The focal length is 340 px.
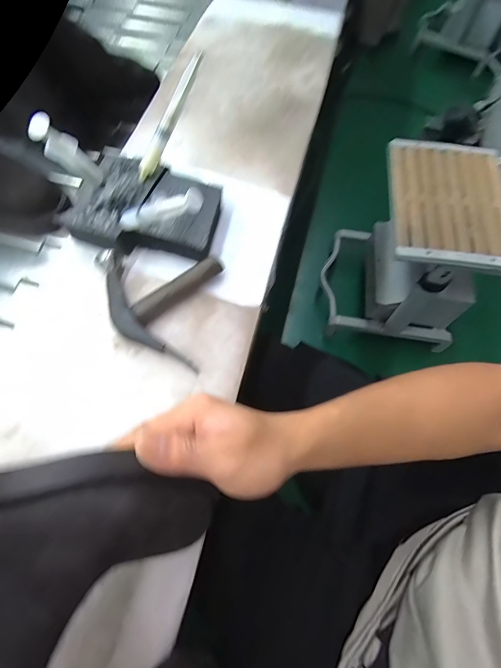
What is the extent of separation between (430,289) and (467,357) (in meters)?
1.05

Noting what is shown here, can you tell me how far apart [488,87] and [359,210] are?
124.2cm

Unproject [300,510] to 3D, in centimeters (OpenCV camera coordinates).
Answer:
(7.1, 25.3, 48.6)

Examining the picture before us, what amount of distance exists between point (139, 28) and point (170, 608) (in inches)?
39.64

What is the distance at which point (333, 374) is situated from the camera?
558 mm

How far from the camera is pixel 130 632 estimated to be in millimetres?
264

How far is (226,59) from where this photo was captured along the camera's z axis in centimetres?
55.3

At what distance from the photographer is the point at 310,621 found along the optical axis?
42.2 cm

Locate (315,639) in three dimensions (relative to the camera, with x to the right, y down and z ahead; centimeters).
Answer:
(7.8, 37.0, 41.0)

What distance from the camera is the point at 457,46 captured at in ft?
5.84

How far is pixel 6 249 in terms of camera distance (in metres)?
0.47

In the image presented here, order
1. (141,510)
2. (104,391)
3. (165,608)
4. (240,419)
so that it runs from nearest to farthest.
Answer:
(141,510), (240,419), (165,608), (104,391)

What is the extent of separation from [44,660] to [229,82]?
0.67 meters

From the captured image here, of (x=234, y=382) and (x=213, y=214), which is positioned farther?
(x=213, y=214)

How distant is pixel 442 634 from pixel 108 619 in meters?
0.25

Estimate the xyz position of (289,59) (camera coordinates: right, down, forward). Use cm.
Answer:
(6.1, -43.3, 53.4)

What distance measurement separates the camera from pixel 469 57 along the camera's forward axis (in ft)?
5.89

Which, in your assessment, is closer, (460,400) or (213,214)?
(460,400)

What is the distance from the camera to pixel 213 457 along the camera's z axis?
0.745 ft

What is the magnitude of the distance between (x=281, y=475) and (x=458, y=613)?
0.580 ft

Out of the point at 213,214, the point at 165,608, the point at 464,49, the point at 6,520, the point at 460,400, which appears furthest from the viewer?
the point at 464,49

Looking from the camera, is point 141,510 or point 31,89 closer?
point 141,510

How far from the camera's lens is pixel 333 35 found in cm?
63.5
